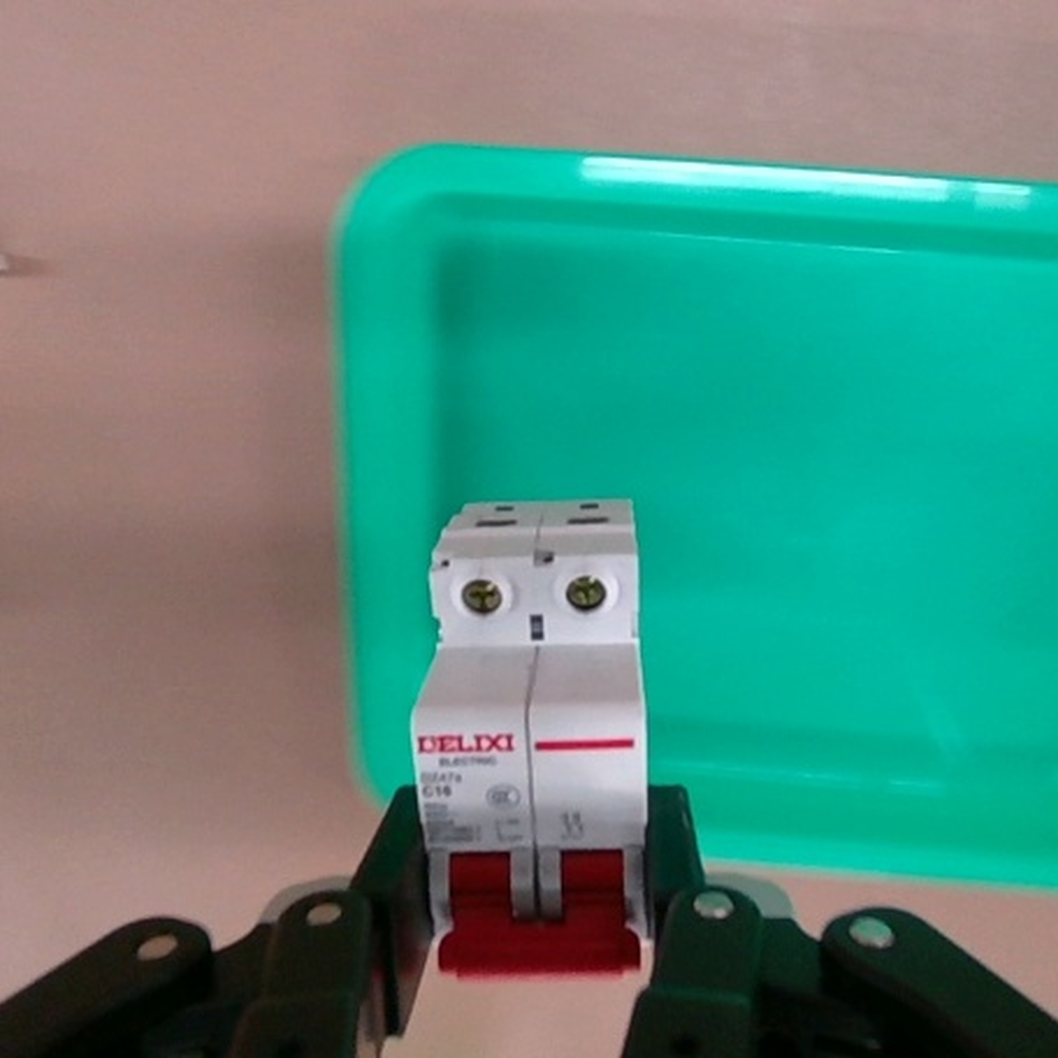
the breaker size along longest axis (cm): 8.5
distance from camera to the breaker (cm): 13.7
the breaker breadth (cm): 3.6
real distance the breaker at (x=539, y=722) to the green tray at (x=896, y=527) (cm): 23.3
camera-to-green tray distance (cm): 33.5
